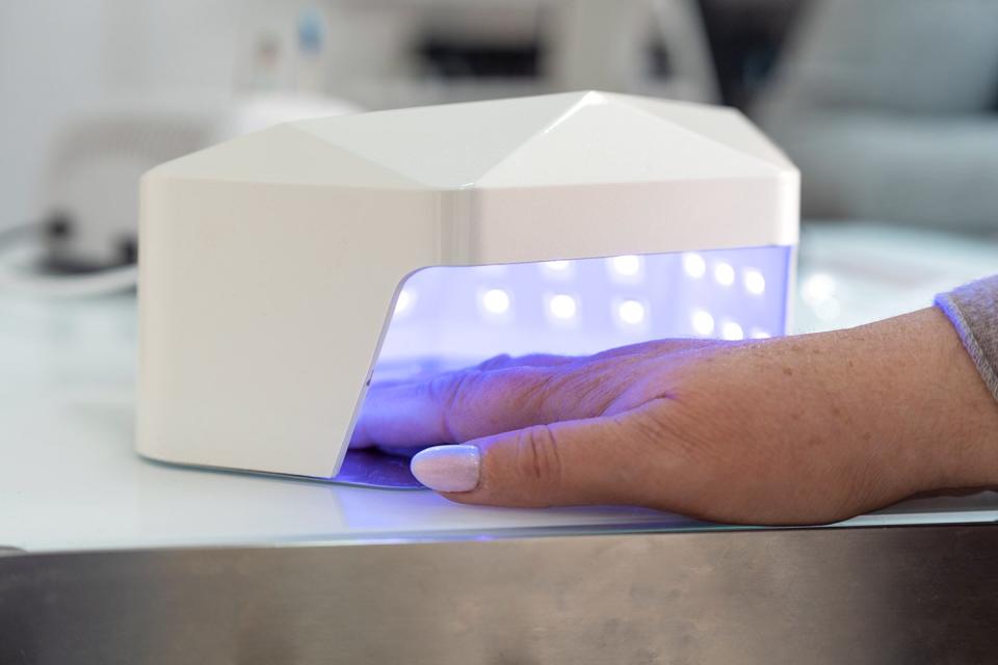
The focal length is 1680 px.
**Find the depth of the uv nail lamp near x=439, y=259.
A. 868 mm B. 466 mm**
B

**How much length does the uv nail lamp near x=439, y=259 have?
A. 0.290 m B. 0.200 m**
B

